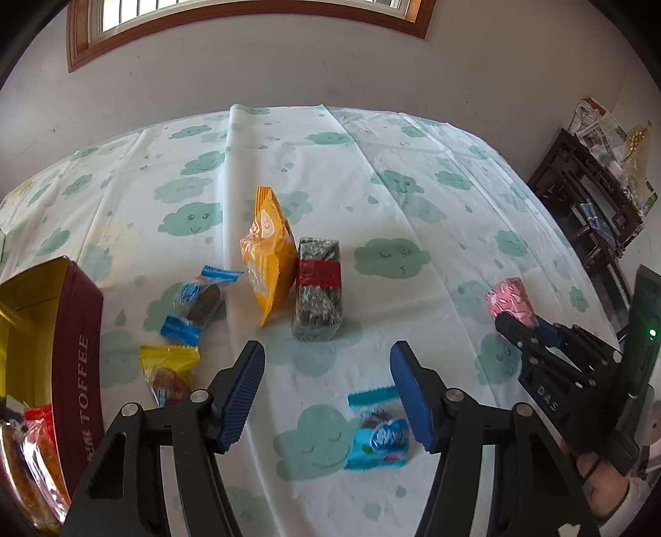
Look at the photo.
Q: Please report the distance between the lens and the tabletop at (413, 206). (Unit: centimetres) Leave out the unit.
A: 25.7
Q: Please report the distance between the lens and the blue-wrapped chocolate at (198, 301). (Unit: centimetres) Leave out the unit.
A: 14.4
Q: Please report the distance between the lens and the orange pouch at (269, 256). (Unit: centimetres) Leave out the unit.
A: 11.9
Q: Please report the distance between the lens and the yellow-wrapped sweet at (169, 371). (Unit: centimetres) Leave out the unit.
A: 11.7
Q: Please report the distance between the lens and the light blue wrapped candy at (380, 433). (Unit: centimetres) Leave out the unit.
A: 11.5
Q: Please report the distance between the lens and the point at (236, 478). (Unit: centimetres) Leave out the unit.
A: 10.8
